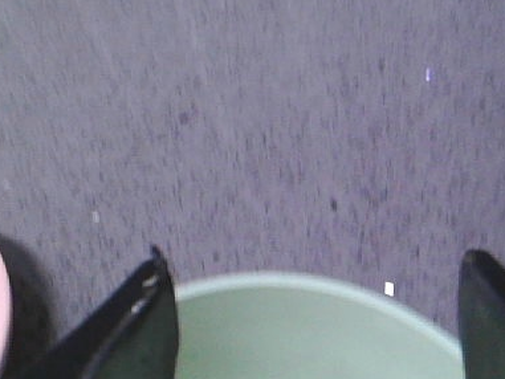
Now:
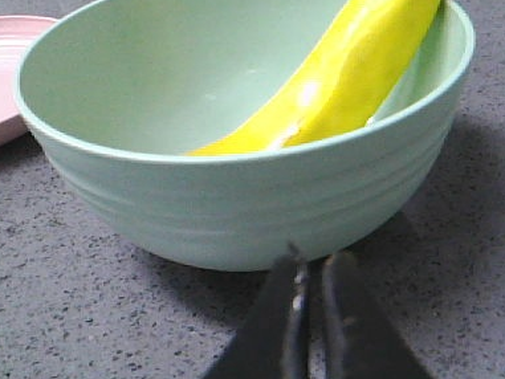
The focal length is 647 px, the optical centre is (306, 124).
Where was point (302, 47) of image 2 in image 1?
[311, 374]
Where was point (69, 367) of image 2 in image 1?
out of view
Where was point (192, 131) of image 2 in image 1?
out of view
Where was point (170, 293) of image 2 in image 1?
out of view
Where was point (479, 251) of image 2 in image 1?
out of view
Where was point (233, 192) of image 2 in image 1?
out of view
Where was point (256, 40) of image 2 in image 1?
[237, 364]
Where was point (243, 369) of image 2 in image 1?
on the gripper
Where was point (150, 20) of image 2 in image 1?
out of view
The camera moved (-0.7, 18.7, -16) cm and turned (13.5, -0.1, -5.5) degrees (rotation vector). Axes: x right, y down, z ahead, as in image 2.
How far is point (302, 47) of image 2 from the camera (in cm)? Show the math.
In image 1: (311, 374)
Lens distortion: small
With the camera's turn undone = (311, 374) rotated by (-13.5, 0.1, 5.5) degrees = (278, 570)
Disparity in y = 570 - 47 = 523 px
Pixels from centre = 570 - 124 = 446 px
Depth = (focal length * move down - pixels from centre * move ahead) / disparity = (647 * 18.7 - 446 * (-16)) / 523 = (12098.9 - (-7136)) / 523 = 19234.9 / 523 = 36.8 cm
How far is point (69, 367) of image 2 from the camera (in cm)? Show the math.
In image 1: out of view, so can't triangulate
Estimated depth ~ 25.4 cm
